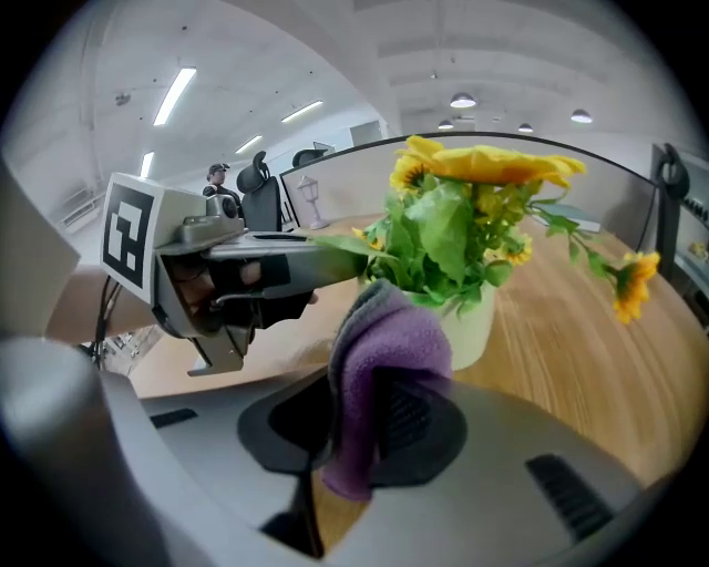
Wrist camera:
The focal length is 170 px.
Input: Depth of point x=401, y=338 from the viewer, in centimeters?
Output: 8.0 centimeters
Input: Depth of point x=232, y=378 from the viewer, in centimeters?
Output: 15.5 centimeters
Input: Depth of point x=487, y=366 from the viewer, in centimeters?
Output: 11.1 centimeters
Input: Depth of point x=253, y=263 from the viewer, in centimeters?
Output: 8.8 centimeters
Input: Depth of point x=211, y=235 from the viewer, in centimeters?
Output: 8.6 centimeters
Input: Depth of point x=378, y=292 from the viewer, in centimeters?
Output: 8.7 centimeters
